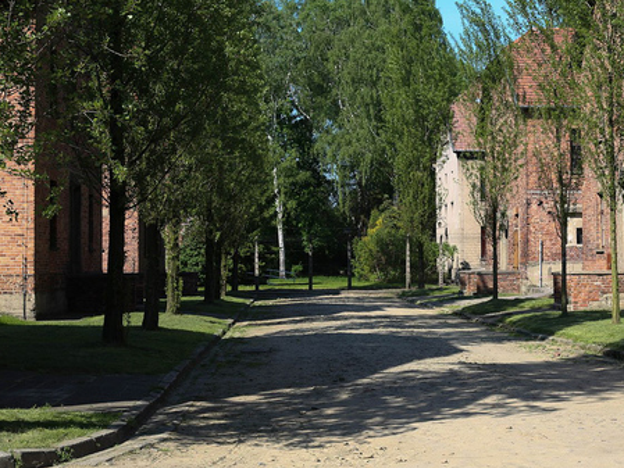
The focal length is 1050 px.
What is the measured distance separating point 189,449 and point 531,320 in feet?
59.0

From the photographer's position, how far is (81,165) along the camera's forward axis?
63.4 ft

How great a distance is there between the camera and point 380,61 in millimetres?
66314

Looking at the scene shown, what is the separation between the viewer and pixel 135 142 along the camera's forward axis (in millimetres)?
18722

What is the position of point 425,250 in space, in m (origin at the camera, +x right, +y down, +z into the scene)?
(6.05, 0.89, 55.54)

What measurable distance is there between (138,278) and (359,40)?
126 feet

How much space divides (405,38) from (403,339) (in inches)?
1208

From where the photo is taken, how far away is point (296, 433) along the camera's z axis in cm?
1071

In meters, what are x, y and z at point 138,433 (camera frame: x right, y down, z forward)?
(-1.79, 2.06, 11.05)

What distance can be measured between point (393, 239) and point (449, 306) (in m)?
22.3

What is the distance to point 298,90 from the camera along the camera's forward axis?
231ft

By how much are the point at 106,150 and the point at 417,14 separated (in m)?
36.5

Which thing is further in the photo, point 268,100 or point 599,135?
point 268,100

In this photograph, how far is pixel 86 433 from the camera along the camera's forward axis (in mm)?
10236

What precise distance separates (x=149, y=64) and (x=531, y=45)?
11.2 m

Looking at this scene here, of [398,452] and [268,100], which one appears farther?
[268,100]

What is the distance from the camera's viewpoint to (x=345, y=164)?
6976 cm

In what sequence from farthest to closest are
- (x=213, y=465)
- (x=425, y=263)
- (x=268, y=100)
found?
(x=268, y=100) → (x=425, y=263) → (x=213, y=465)

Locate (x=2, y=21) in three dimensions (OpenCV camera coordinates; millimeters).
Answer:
(-2829, -1947, 9739)

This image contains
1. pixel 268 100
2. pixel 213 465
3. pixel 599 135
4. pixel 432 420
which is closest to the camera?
pixel 213 465

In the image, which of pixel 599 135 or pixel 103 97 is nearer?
pixel 103 97

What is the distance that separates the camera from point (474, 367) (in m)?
16.7

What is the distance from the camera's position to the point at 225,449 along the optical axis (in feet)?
32.7
